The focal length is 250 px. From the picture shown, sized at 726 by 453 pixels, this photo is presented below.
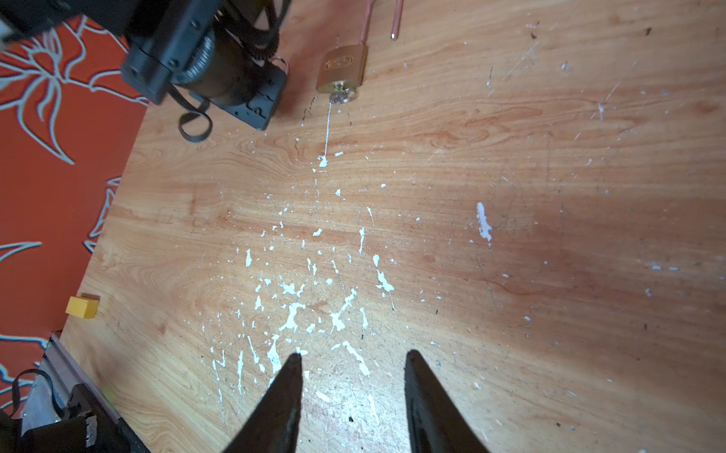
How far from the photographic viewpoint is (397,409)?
0.187 meters

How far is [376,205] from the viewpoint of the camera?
0.241 meters

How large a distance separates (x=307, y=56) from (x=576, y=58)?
0.300 metres

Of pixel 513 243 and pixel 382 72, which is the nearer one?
pixel 513 243

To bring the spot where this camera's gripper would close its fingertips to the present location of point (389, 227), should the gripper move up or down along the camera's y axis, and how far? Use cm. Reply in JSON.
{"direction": "up", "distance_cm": 4.3}

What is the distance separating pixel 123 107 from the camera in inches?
23.74

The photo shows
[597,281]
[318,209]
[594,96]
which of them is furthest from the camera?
[318,209]

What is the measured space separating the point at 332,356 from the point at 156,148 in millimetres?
545

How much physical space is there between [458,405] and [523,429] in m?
0.036

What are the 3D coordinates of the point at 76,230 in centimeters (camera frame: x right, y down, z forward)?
(-60.7, 2.4, 55.4)

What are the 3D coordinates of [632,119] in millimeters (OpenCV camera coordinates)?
(182, -61, 166)

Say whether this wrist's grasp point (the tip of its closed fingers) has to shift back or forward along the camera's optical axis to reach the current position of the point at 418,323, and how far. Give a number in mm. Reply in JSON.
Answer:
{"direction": "forward", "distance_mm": 102}

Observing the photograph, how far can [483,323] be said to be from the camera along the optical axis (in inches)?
6.93

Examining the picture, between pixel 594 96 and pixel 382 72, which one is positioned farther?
pixel 382 72

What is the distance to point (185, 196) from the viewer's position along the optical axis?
0.414m

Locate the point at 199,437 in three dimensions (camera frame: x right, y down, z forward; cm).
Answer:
(-16.4, 21.8, 27.0)

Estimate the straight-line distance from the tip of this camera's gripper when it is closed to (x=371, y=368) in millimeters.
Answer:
127

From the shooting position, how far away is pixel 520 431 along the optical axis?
0.153 meters

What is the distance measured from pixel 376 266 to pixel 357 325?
0.166ft

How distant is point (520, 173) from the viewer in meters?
0.189

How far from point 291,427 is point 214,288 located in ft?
0.950

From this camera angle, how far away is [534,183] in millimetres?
183

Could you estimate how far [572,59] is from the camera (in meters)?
0.193

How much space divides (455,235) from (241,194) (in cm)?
27.7

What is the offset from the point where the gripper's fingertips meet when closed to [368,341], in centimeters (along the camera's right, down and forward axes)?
(1.3, 4.5, 11.7)

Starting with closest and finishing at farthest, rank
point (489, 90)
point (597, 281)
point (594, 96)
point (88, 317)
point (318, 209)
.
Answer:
point (597, 281), point (594, 96), point (489, 90), point (318, 209), point (88, 317)

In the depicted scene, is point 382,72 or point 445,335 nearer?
point 445,335
